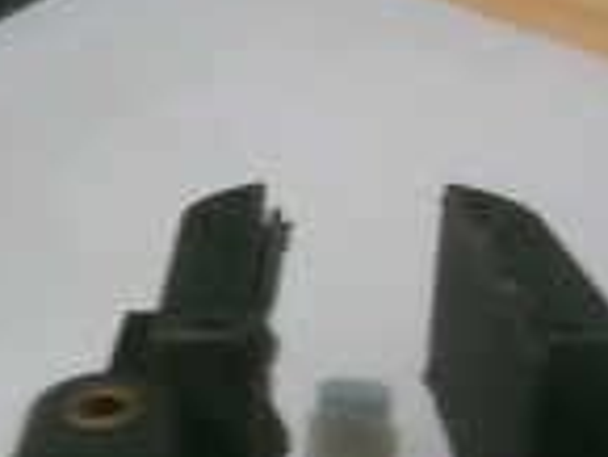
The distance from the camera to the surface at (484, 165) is 33.8 centimeters.
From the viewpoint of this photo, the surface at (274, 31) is 42.4 centimeters away.
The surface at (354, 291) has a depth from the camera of 29.8 centimeters.
